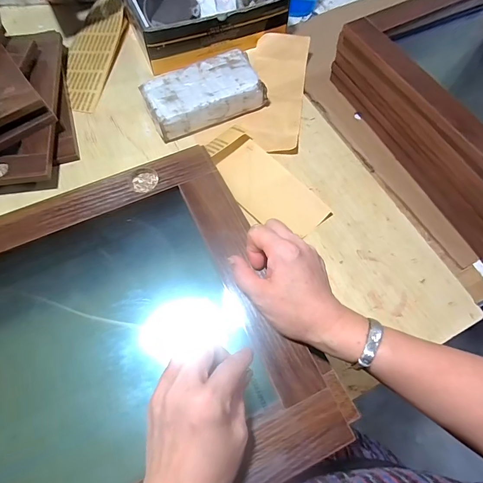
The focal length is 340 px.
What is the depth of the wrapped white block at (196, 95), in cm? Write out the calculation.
Edge pixels: (149, 114), (257, 73)
True size ~ 21.4 cm
Size in the image = sqrt((257 - 149)**2 + (114 - 73)**2) = 116 px
Depth = focal length * true size / size in the image = 340 * 21.4 / 116 = 62.7 cm
